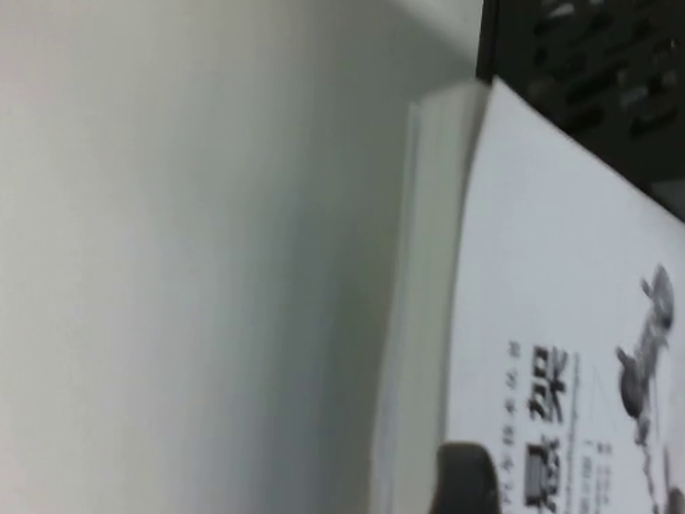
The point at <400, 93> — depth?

About 33.9cm.

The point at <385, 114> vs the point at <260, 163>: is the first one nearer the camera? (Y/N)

N.

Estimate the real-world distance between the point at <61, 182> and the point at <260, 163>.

About 7.1cm.

